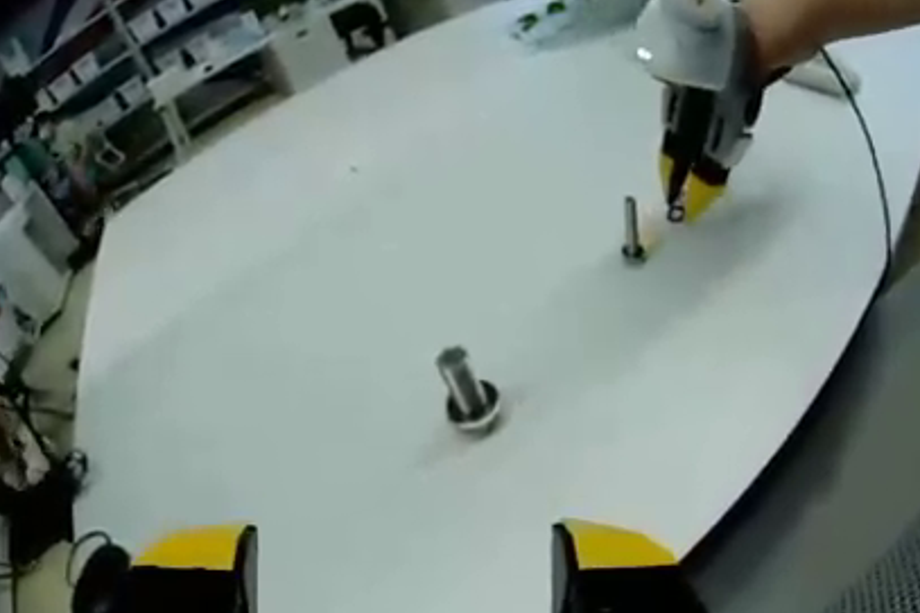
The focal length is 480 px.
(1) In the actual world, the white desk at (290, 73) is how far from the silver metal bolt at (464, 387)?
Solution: Around 350.5 centimetres.
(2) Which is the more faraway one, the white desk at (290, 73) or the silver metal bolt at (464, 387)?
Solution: The more distant is the white desk.
